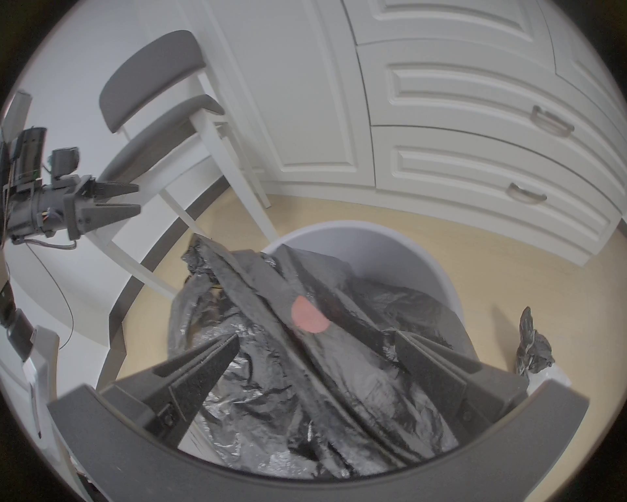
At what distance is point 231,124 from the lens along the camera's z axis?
1.665 ft

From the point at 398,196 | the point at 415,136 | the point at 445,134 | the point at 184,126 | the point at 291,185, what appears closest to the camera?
the point at 184,126

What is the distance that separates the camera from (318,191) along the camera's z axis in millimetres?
612

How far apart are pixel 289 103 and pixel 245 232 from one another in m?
0.492

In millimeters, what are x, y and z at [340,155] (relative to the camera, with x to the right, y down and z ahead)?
(78, -272, 438)

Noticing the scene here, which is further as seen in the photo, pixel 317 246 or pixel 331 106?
pixel 331 106

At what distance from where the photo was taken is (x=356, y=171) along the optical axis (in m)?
0.455

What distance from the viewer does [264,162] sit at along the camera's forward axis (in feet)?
2.011

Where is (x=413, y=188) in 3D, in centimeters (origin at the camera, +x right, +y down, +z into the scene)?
(26.9, -16.9, 39.7)

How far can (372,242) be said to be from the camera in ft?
0.618

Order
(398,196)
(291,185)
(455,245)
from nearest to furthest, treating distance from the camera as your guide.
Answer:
(455,245)
(398,196)
(291,185)

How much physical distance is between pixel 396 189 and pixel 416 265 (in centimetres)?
36.1

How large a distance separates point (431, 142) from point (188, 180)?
1.151 metres

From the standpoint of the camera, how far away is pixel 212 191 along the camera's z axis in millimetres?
964

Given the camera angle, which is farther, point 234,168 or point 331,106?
point 331,106

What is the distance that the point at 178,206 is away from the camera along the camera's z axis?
0.561 meters

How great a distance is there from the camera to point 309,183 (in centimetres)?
60.3

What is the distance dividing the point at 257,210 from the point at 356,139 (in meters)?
0.303

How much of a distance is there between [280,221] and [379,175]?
1.270ft

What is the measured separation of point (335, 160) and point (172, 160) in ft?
1.342

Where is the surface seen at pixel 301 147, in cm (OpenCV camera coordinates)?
(-3.6, -32.2, 47.8)

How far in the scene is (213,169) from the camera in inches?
36.57

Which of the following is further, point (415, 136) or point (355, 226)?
point (415, 136)
